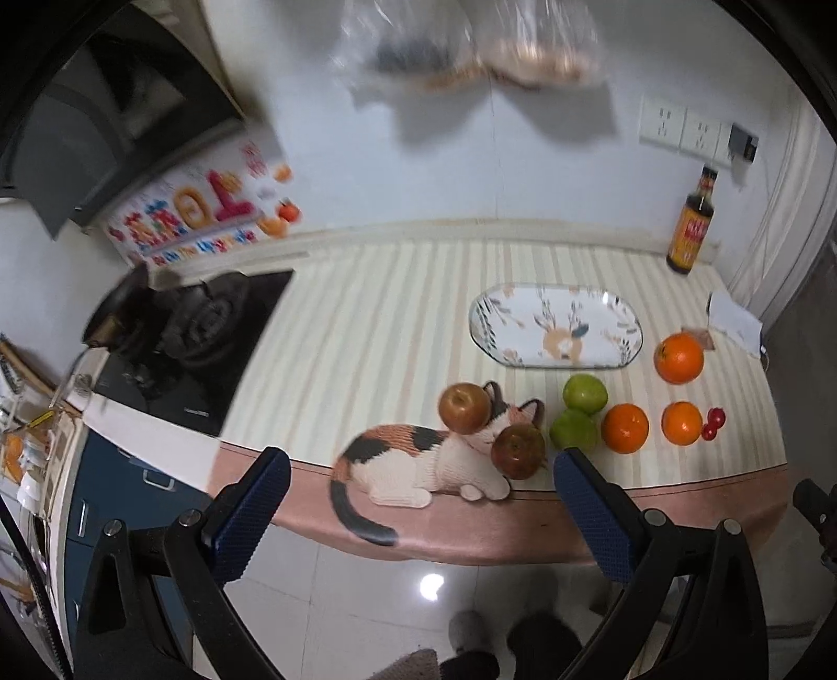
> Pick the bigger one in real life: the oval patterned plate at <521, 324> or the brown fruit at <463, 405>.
oval patterned plate
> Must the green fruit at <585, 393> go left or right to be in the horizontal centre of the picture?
left
